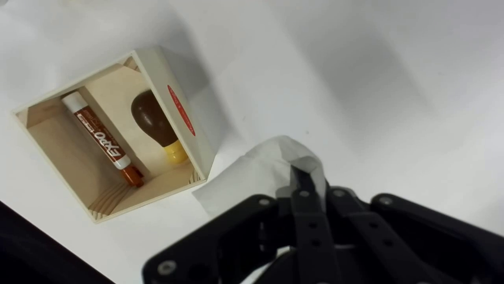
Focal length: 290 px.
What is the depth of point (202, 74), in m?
0.301
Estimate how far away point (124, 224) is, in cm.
37.4
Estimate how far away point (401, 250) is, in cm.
8.5
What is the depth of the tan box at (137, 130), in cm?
28.0
